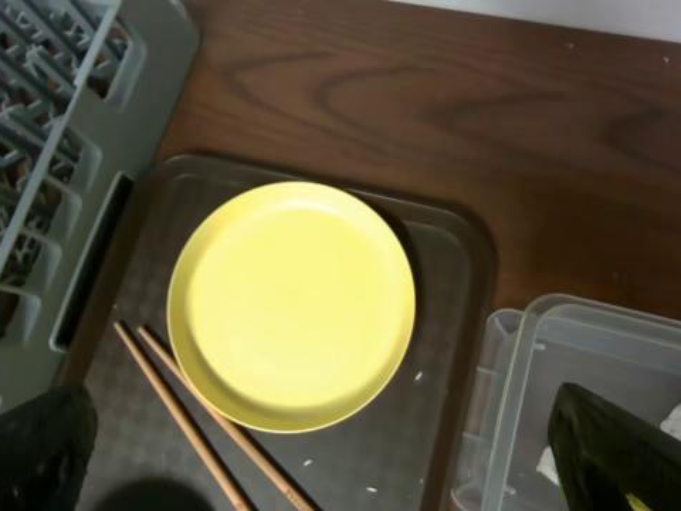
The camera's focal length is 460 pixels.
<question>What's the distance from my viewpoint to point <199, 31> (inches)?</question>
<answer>17 in.</answer>
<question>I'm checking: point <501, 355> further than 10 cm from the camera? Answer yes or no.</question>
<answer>Yes.</answer>
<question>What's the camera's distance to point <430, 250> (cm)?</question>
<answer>36 cm.</answer>
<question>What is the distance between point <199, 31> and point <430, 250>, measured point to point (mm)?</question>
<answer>303 mm.</answer>
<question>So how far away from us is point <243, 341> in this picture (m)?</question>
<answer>0.35 m.</answer>
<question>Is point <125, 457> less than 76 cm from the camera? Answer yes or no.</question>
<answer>Yes.</answer>
